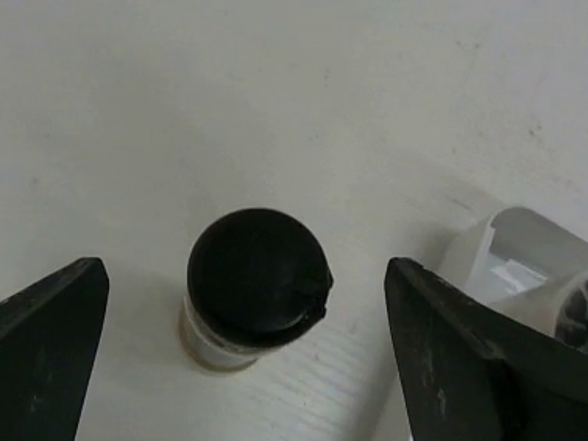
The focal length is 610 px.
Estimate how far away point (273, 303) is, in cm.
17.0
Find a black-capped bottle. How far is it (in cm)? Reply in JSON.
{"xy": [256, 287], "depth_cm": 17.0}
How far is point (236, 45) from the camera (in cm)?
32.1
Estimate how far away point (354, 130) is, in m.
0.315
